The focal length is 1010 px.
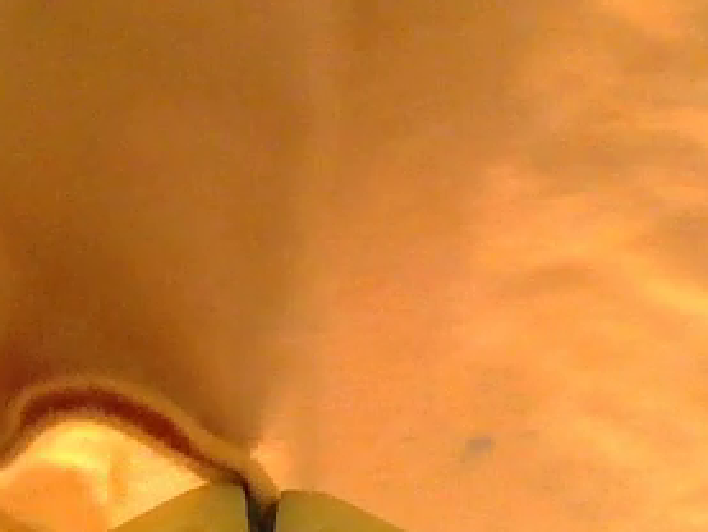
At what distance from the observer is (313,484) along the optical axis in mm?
143

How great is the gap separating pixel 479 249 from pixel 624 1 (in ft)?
0.117

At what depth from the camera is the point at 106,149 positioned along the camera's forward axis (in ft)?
0.339

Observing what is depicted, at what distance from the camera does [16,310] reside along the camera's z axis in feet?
0.354

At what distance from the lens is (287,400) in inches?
5.22

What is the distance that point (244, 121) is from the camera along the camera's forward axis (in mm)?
109

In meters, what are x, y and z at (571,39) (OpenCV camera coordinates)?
(0.026, -0.028, 0.123)

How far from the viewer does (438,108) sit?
12.0cm

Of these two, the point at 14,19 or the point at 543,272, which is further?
the point at 543,272

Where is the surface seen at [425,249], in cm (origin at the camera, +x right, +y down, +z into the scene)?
(0.9, -0.2, 13.0)

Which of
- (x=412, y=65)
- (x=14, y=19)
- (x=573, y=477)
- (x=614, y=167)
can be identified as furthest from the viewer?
(x=573, y=477)

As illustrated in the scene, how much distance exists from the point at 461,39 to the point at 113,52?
41mm

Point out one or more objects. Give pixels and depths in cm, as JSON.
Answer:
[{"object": "orange cloth", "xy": [67, 70], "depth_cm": 9.8}]

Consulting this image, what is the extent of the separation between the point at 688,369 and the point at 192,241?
0.088m

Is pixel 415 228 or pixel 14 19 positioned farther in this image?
pixel 415 228

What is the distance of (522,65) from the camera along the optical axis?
4.80 inches

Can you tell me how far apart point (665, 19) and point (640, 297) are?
0.138 ft

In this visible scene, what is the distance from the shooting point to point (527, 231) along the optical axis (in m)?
0.136
